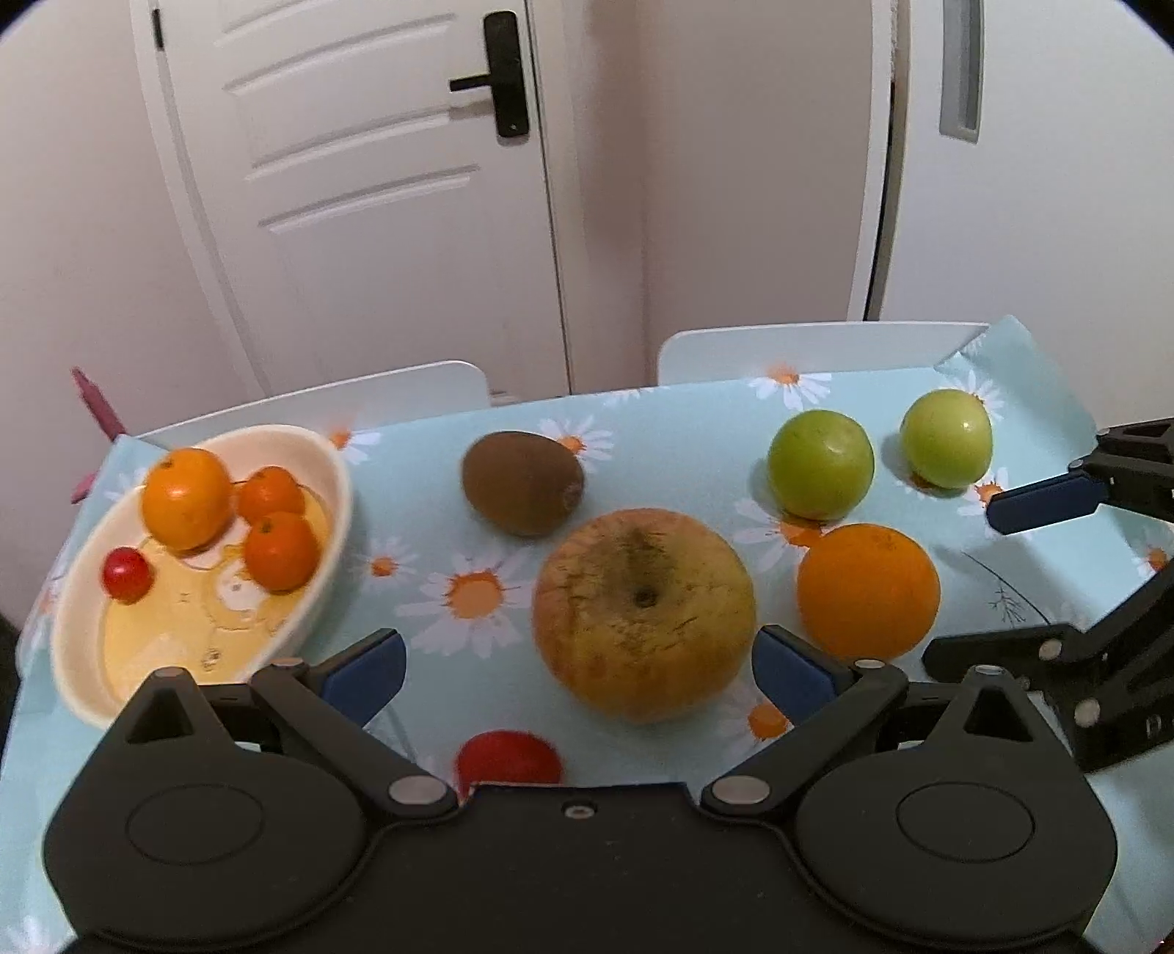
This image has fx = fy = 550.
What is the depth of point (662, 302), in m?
1.03
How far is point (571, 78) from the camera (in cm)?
81.0
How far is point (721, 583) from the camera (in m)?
0.16
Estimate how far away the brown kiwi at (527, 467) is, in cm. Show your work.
True span ~ 4.8 cm
Opposite edges: (498, 527), (543, 436)
Span in pixels = sqrt((543 - 498)**2 + (527 - 436)**2) = 102 px
Depth = focal length * true span / span in pixels = 550 * 4.8 / 102 = 25.9 cm
